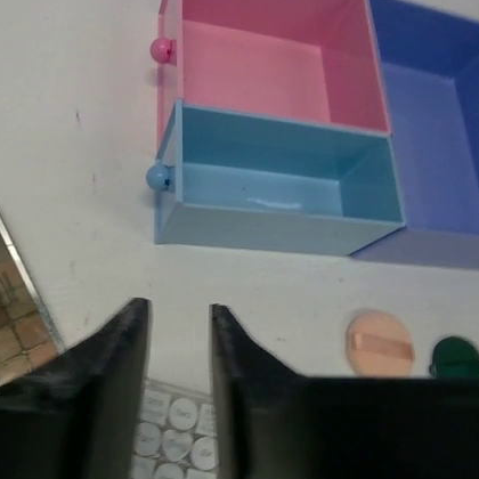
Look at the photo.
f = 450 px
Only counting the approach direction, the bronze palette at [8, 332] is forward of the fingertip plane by 0.06 m.
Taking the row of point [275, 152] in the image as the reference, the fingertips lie below it.
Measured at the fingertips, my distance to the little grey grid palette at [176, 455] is 0.17 m.
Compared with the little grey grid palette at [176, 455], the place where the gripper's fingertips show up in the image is higher.
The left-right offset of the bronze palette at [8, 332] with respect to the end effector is 0.11 m to the left.
